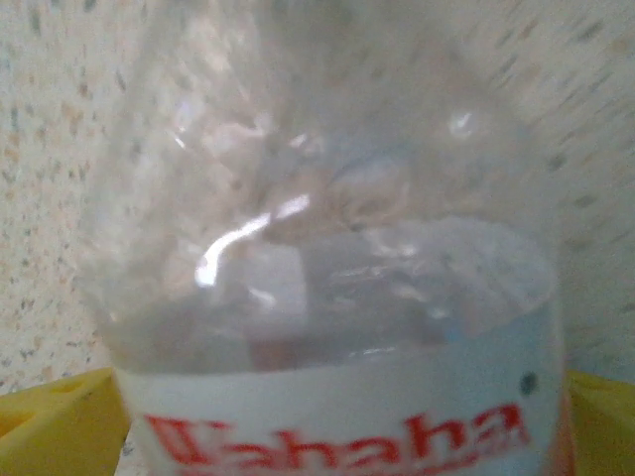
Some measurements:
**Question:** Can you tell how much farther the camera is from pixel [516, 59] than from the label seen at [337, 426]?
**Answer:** 1.1 inches

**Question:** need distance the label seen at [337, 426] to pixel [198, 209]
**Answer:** 2.5 inches

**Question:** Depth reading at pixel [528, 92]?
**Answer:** 3.3 inches

